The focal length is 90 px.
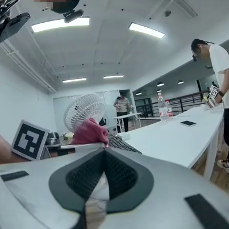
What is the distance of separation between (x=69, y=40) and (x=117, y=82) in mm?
3744

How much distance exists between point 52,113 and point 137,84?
5380 mm

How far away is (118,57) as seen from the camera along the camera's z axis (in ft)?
12.35

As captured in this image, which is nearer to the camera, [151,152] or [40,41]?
[151,152]

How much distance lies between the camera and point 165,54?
2785mm

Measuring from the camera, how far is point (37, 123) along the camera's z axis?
267.5cm

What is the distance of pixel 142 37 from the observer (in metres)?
2.50

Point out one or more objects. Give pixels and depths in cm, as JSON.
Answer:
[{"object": "cloth", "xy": [91, 131], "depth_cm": 18.2}, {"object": "fan", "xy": [83, 111], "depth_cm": 22.3}]

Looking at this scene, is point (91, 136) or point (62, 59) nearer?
point (91, 136)

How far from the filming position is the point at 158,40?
259.8cm

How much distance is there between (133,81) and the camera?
5.28m

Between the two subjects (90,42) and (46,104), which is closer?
(90,42)

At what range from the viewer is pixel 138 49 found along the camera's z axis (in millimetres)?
3180

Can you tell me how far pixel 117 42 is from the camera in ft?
8.81

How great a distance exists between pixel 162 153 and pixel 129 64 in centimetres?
516.7

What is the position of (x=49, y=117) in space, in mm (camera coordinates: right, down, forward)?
(-3358, 267, 3702)

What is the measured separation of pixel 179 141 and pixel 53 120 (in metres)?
5.34

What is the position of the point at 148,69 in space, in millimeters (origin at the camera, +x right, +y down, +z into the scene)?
(1802, -2238, 3911)
